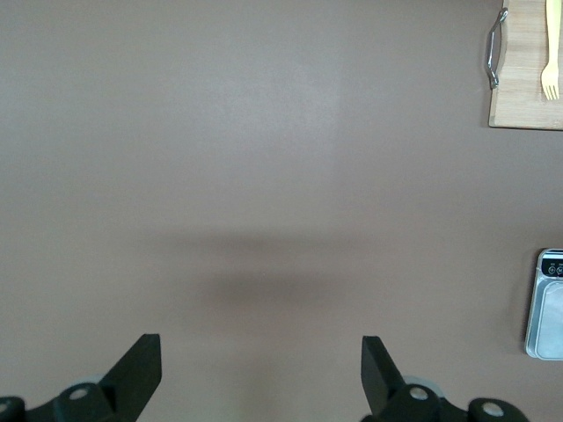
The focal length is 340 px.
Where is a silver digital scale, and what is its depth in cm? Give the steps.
Position in the image: (544, 336)
Opposite edges: (544, 251), (544, 359)
Size in the image = 359 - 251 = 108 px
Actual size ~ 19.2 cm
Distance = focal length * actual size / size in the image = 340 * 19.2 / 108 = 60.4 cm
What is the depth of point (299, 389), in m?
0.626
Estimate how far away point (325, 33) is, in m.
0.531
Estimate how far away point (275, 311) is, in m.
0.600
